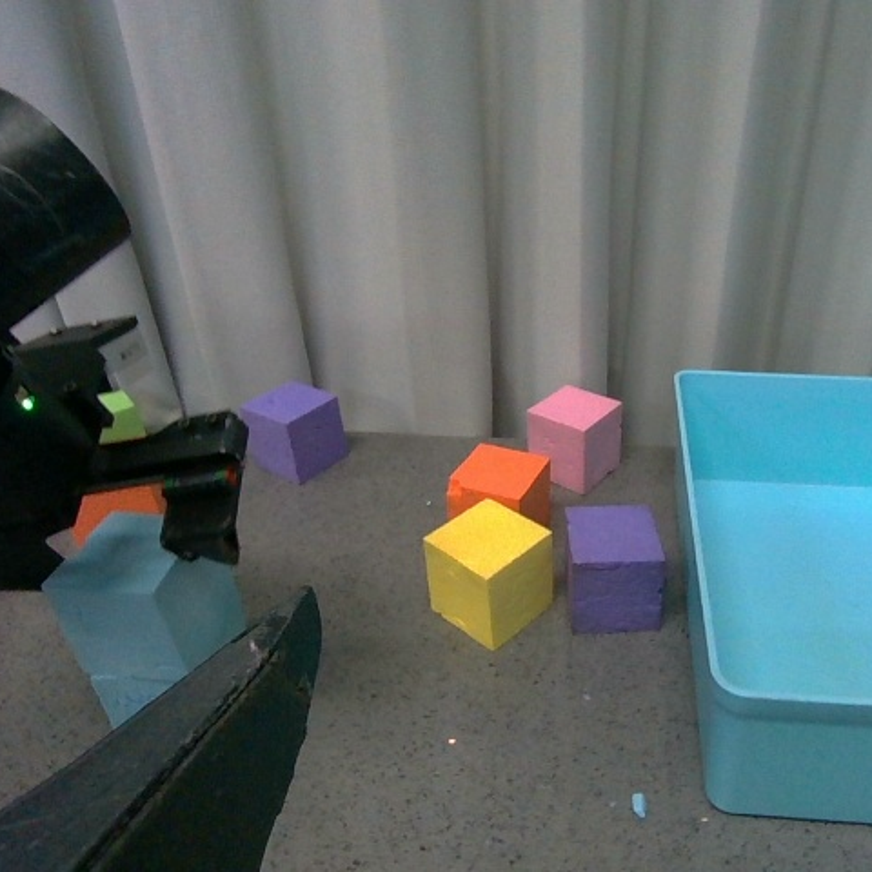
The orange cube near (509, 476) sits 521 mm from the camera.
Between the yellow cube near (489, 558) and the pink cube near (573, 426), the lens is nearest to the yellow cube.
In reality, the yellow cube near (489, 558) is 93 mm wide.
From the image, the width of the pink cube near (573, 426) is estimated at 82 mm.
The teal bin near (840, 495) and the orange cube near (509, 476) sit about 291 mm from each other.
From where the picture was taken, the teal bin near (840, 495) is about 611 mm away.
